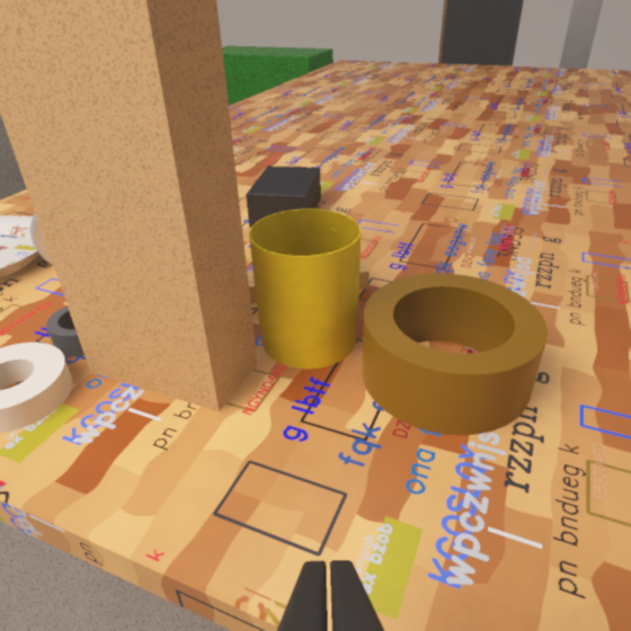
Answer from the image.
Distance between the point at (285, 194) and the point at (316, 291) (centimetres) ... 24.2
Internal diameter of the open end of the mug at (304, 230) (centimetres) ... 7.3
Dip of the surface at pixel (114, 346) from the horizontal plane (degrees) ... 90
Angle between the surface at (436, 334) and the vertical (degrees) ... 0
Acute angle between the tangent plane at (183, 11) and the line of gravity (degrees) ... 0
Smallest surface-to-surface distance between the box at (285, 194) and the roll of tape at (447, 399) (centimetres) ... 20.3
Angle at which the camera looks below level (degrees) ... 34
